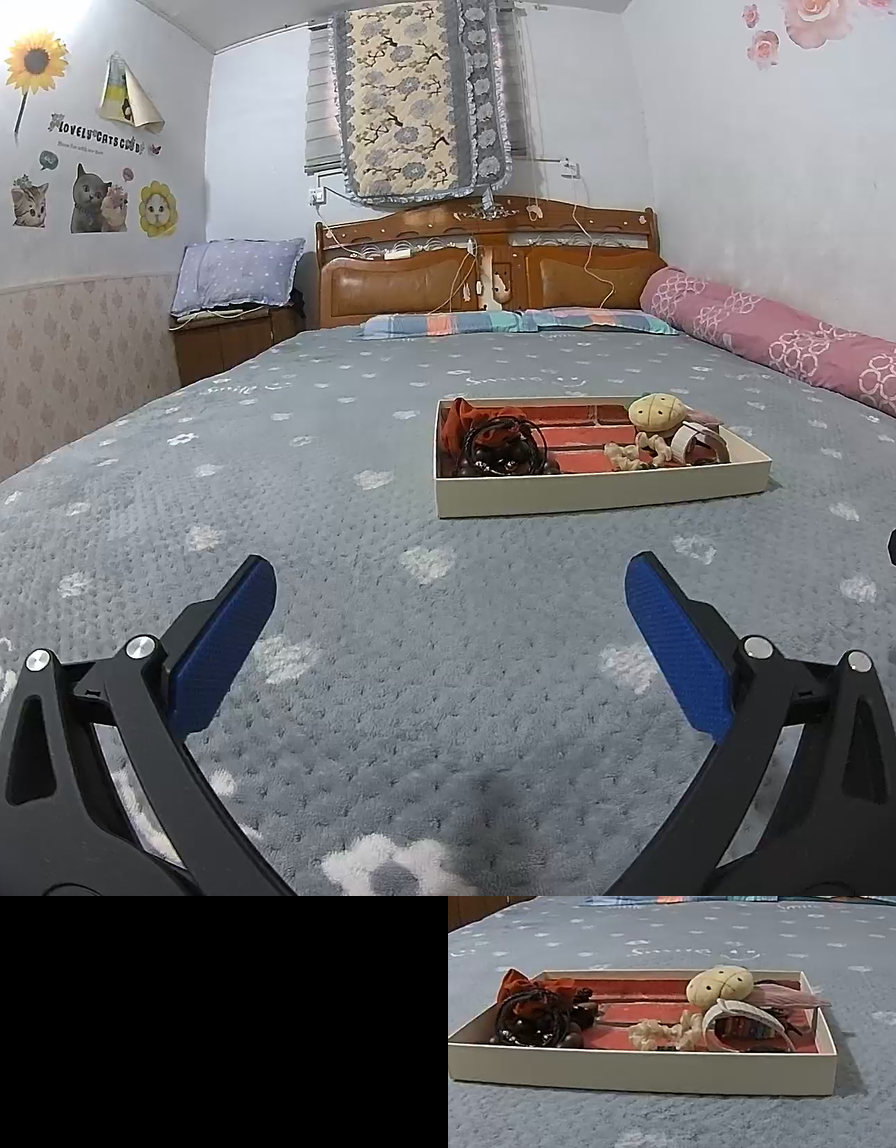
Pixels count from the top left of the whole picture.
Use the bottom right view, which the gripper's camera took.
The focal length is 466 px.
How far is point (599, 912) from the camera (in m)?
1.391
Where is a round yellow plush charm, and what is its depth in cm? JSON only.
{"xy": [722, 986], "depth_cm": 40.1}
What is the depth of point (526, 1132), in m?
0.293
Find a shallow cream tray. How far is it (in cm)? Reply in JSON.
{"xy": [631, 1072], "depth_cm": 34.2}
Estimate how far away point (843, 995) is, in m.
0.575
